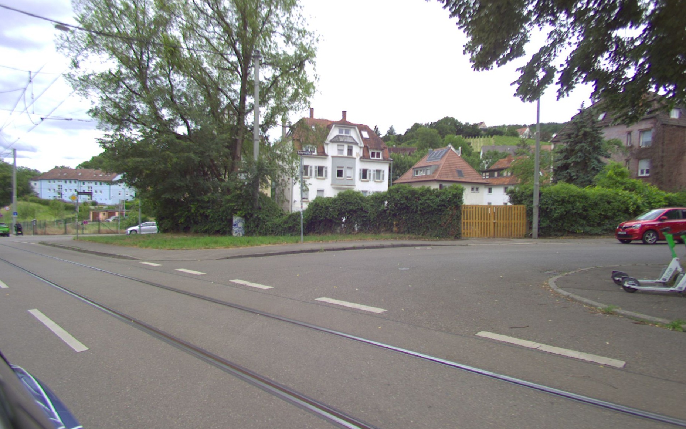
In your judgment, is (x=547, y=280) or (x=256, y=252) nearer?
(x=547, y=280)

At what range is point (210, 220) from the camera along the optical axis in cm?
2284

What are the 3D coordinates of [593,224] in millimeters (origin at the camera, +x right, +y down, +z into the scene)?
(13050, 512, 19439)

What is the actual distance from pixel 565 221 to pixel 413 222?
779 cm

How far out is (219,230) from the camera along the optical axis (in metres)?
22.4

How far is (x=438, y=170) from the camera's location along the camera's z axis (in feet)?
191

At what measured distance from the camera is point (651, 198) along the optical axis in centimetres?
1969

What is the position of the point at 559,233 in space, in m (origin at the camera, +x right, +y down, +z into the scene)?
(11.28, 0.96, 19.41)

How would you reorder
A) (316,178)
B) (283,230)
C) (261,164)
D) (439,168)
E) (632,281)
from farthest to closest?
(439,168), (316,178), (283,230), (261,164), (632,281)

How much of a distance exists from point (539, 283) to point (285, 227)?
14.7m

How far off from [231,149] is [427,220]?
15393 millimetres

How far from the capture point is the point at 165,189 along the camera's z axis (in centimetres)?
2155

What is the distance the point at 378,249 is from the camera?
16.6 meters

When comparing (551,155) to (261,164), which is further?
(551,155)

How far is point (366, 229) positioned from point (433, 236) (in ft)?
11.8

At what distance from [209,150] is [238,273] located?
1342cm

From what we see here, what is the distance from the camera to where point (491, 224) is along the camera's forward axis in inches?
778

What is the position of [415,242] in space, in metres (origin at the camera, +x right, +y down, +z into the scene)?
(3.59, 1.36, 18.27)

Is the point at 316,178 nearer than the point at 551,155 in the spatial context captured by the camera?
No

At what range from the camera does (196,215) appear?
22.9m

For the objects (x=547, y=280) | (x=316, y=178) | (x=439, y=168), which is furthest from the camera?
(x=439, y=168)

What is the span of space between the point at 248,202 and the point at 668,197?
2258 cm

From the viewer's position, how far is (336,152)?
5001 centimetres
